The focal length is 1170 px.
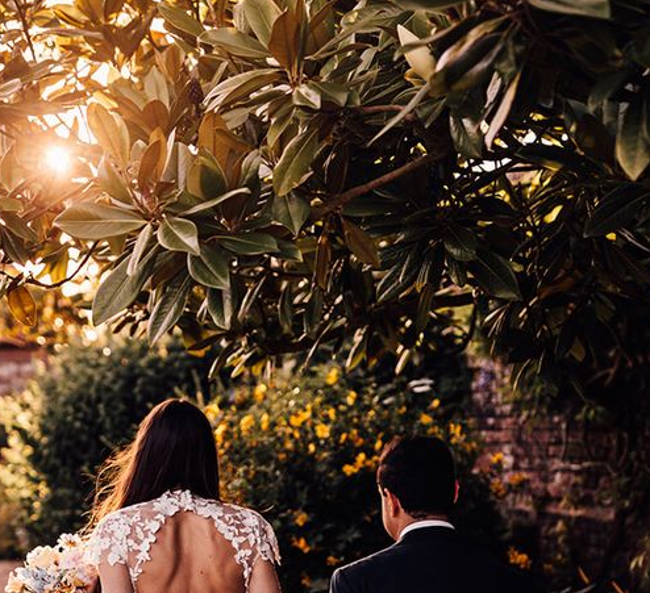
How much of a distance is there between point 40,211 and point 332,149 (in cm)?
99

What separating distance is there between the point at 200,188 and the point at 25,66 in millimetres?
1222

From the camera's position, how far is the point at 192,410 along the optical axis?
3.56m

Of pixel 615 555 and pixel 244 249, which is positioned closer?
pixel 244 249

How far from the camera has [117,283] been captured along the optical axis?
2.45 metres

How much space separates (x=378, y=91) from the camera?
109 inches

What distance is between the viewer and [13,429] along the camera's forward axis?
12620 millimetres

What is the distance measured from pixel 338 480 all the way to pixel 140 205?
172 inches

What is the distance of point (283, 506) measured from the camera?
21.9ft

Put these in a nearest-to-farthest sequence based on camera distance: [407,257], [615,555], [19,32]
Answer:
[407,257] → [19,32] → [615,555]

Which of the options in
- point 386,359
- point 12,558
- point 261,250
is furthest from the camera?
point 12,558

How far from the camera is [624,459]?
6.49 metres

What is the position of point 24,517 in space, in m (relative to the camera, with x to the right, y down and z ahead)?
(-3.47, 2.55, 13.35)

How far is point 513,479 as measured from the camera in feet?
24.3

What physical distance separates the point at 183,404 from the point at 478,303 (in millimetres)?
972

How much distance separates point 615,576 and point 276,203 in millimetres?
4571

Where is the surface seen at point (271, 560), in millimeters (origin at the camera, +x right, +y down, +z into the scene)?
(-163, 808, 3547)

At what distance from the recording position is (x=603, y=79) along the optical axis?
6.78ft

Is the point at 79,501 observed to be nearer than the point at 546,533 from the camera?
No

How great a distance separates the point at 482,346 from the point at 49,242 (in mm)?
2197

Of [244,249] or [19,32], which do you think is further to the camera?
[19,32]

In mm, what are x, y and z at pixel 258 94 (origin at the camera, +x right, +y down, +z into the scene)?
(-149, -454, 2621)

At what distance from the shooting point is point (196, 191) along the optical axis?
2.50 metres
